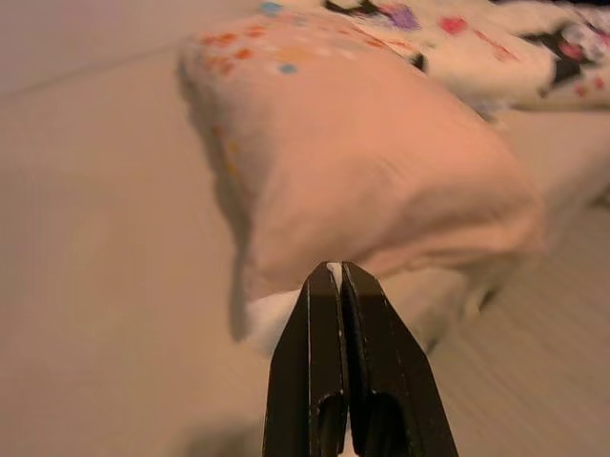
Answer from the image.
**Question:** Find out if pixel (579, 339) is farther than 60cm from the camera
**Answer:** yes

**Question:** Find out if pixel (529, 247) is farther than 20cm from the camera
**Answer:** yes

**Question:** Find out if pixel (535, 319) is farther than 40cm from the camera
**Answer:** yes

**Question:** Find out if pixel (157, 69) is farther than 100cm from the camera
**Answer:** no

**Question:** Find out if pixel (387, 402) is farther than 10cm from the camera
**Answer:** no

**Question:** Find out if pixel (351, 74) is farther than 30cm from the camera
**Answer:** yes

